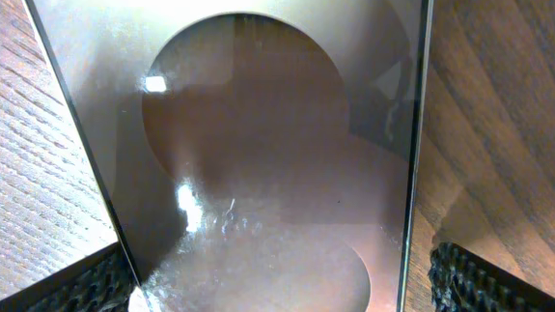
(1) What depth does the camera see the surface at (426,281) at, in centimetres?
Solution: Estimated at 10cm.
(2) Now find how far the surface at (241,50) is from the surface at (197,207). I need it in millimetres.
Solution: Around 43mm.
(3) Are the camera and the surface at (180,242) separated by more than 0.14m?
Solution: No
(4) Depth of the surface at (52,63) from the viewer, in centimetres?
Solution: Somewhere near 7cm.
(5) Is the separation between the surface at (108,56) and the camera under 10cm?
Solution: Yes
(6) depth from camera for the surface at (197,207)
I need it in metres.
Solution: It's roughly 0.09m from the lens.
